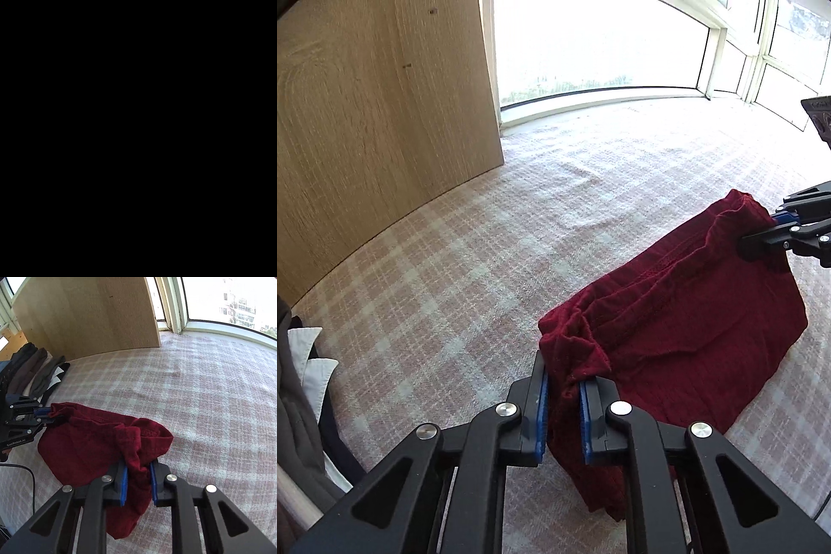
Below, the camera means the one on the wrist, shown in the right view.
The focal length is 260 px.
> Of the plaid cover near x=466, y=264 and the dark red garment near x=674, y=325, which one is farther from the camera?
plaid cover
> The surface at x=553, y=423 is how far from the camera in cm? Digits only.
10.5
> farther from camera: the surface at x=430, y=265 than the surface at x=762, y=271?
Yep
> what depth is the surface at x=481, y=202 at
I need it in cm. Digits only.
24.7
> Camera distance of the surface at x=548, y=257 in cm? Digits only.
20.5
